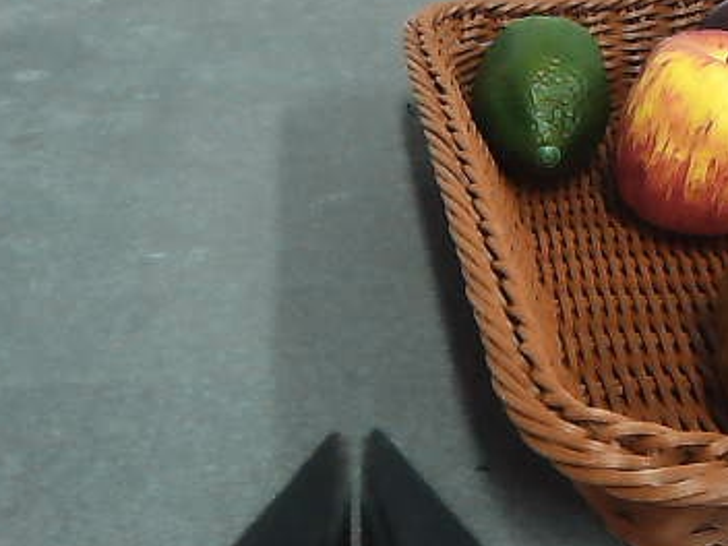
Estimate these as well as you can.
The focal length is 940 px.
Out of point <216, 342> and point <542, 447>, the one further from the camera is point <216, 342>.
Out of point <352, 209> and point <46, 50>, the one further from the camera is point <46, 50>.
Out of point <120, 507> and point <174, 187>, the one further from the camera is point <174, 187>.
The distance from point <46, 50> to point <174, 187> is nineteen centimetres.
